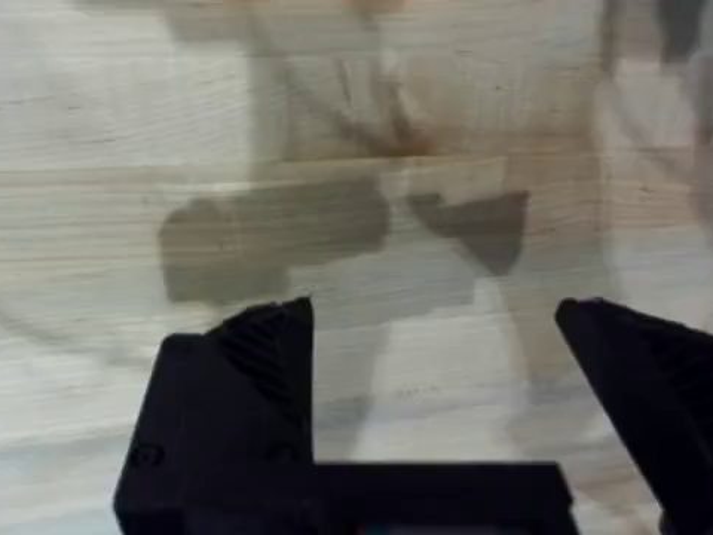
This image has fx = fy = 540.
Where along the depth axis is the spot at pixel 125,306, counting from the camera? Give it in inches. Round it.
10 in
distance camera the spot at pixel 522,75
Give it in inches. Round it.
11 in
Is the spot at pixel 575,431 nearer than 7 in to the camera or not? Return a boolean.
false
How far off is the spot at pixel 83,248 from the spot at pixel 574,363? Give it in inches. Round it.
11 in
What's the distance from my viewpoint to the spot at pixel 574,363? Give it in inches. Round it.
14 in
